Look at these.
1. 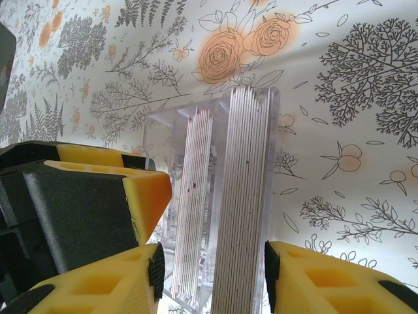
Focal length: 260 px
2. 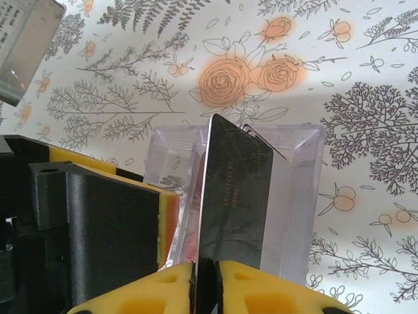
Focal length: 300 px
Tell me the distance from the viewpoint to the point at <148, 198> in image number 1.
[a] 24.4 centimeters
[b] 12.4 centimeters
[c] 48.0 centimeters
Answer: [b] 12.4 centimeters
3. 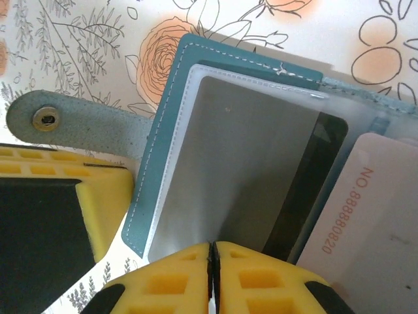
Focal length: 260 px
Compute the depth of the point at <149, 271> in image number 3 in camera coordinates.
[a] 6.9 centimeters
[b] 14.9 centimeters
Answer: [a] 6.9 centimeters
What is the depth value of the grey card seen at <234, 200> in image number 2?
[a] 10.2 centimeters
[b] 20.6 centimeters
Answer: [a] 10.2 centimeters
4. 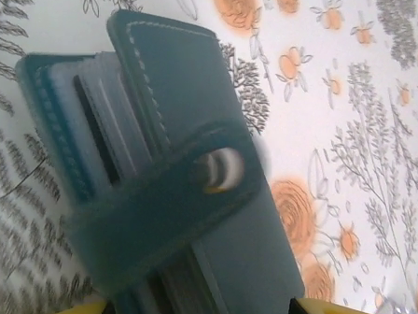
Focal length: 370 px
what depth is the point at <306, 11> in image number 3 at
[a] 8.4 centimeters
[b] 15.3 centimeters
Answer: [a] 8.4 centimeters
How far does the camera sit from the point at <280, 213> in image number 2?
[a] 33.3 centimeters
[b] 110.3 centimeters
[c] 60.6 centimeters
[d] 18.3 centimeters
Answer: [d] 18.3 centimeters
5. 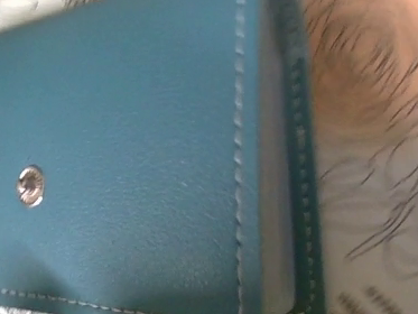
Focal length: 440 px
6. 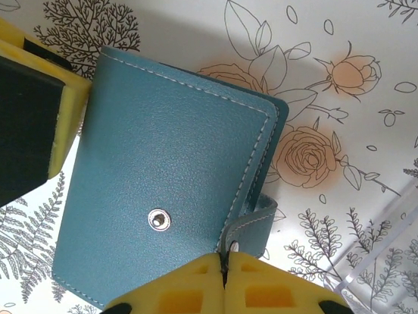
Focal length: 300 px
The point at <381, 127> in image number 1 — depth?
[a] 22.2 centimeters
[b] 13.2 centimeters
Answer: [b] 13.2 centimeters
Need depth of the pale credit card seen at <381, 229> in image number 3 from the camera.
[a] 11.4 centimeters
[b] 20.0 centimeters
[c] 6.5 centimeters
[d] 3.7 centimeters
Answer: [c] 6.5 centimeters
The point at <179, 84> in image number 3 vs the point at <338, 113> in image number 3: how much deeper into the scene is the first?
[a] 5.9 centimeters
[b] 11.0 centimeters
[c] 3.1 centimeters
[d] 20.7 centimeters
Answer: [c] 3.1 centimeters
